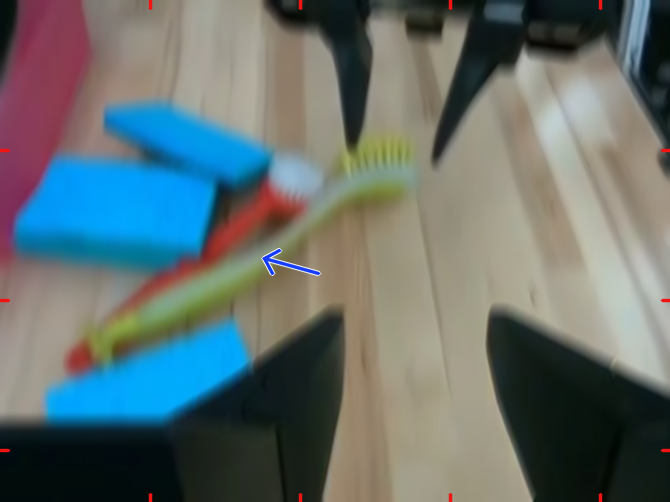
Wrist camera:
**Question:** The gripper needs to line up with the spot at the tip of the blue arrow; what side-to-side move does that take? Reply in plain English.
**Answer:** 8.5 centimetres left, more or less.

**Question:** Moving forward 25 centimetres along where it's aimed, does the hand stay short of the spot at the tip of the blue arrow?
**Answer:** No.

